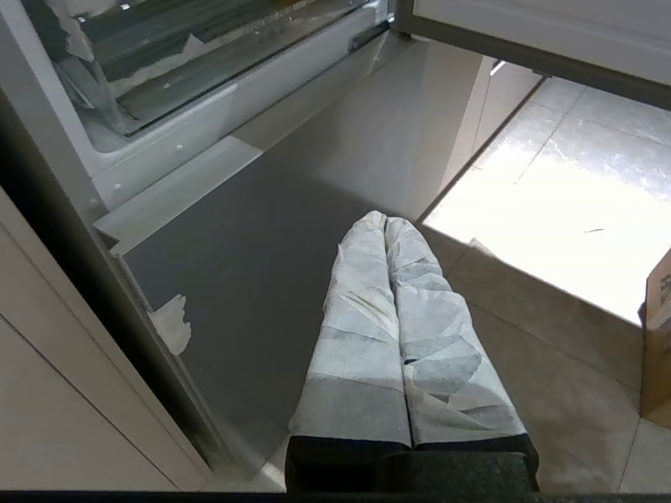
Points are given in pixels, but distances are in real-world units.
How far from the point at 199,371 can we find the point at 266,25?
456 mm

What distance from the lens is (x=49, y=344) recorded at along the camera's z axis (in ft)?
1.658

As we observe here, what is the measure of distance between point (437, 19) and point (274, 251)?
0.405 metres

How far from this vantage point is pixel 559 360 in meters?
1.144

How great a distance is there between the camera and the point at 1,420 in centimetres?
50.0

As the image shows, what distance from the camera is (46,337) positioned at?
49.8 centimetres

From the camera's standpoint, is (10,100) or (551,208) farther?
(551,208)

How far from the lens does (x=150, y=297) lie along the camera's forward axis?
480mm

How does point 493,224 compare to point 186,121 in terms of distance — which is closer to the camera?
point 186,121

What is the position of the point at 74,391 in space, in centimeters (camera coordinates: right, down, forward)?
(-32.7, 17.6, 56.8)

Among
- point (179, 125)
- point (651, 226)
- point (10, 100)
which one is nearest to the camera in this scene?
point (10, 100)

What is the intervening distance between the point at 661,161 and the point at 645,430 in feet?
3.636

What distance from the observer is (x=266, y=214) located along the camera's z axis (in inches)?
23.03

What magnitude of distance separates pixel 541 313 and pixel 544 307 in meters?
0.025

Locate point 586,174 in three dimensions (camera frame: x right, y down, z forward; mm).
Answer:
(907, -279, 1617)

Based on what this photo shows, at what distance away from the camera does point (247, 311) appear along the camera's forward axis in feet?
2.137

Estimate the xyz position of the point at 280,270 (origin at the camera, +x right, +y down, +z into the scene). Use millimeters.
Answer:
(-81, 28, 676)

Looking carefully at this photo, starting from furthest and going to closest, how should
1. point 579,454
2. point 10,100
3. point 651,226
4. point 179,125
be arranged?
point 651,226 → point 579,454 → point 179,125 → point 10,100

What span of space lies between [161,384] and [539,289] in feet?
3.434

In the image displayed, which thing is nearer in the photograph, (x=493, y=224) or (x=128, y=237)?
(x=128, y=237)

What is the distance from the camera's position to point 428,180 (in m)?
1.150

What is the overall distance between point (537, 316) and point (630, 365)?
0.248 metres

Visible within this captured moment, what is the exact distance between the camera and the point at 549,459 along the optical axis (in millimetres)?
985
